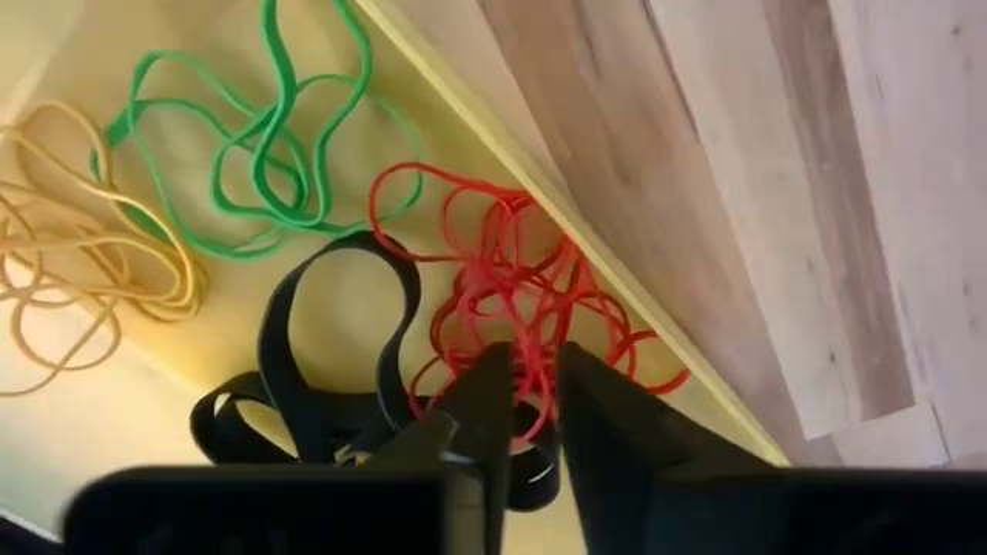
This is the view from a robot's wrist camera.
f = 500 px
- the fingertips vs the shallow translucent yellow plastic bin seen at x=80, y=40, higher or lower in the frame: lower
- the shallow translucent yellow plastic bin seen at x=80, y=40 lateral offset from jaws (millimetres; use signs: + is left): 132
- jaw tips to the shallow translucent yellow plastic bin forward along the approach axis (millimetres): 63
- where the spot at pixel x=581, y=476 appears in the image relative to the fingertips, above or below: below
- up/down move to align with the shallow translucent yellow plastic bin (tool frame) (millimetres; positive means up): 72
